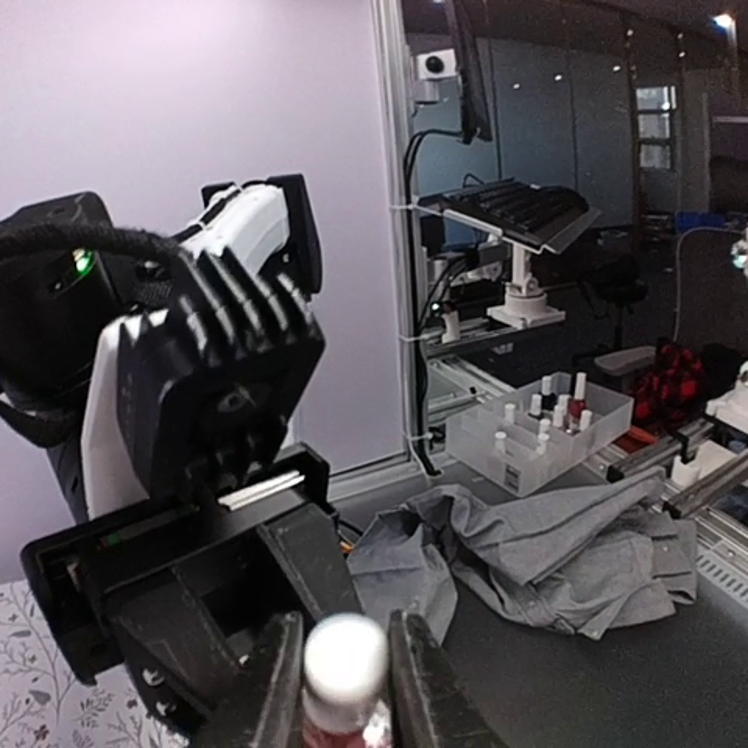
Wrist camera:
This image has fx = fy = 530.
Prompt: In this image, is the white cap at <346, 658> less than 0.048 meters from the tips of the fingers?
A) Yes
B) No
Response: A

